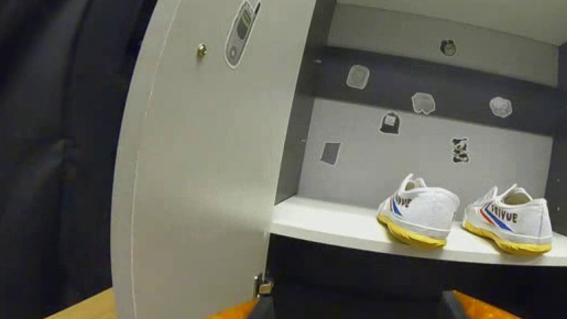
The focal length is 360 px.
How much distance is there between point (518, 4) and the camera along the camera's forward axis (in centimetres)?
45.2

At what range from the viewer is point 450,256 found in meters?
0.360

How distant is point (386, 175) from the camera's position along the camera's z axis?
644 mm

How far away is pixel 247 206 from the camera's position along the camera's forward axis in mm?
337

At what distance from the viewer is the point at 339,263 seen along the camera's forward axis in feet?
2.142

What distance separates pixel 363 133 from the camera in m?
0.650

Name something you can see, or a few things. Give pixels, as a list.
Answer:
- shelf [337,223]

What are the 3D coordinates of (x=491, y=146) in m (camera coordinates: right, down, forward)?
(0.395, -0.023, 0.588)

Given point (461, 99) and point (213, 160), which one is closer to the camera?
point (213, 160)

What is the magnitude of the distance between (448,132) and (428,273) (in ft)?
1.036

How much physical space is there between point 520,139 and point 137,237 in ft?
2.204

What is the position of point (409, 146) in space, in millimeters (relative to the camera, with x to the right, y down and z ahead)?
(234, -26, 630)

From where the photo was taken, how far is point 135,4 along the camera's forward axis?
34.90 inches

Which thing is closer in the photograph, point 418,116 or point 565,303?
point 565,303

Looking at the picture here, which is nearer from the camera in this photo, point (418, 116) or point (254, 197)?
point (254, 197)

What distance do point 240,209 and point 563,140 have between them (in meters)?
0.596

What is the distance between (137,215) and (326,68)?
561 millimetres

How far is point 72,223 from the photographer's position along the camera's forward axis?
2.892ft
